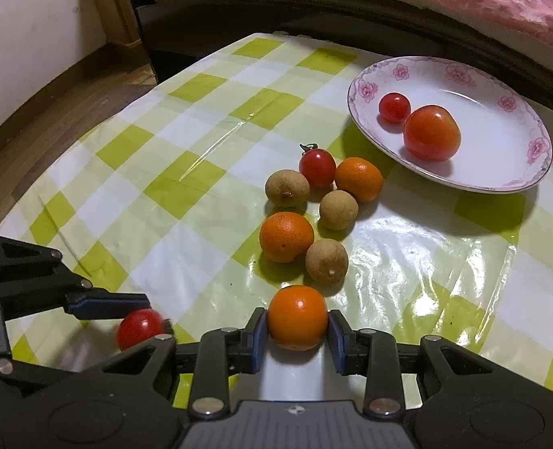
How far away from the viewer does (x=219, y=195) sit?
0.222 metres

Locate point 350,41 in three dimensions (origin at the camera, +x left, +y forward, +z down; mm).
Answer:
(-91, 327, -237)

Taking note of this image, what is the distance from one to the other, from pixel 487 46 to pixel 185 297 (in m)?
0.360

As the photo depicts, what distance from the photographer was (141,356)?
0.076 meters

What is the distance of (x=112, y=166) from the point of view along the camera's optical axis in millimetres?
265

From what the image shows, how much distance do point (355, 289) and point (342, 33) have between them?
13.07 inches

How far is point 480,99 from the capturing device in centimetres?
22.2

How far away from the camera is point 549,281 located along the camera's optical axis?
137 mm

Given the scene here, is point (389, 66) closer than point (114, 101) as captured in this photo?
Yes

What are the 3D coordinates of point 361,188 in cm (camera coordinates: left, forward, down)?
(-5.3, 18.2, -2.3)

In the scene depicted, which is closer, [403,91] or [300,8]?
[403,91]

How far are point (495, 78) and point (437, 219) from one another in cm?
17.8

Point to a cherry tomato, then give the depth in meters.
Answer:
(317, 167), 0.196 meters

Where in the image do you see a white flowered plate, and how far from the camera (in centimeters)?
[507,165], 18.3 centimeters

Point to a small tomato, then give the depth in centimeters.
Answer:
(394, 107), 21.5 centimeters

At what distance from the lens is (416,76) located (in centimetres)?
24.6

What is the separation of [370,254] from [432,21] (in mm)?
275

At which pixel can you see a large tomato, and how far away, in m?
(432, 132), 0.176 m

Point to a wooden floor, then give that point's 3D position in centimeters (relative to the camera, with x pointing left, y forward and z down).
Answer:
(71, 113), at (85.5, 97.9, -47.4)

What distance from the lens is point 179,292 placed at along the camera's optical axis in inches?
7.22

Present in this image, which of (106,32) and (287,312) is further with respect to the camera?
(106,32)

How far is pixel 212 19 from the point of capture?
0.482m
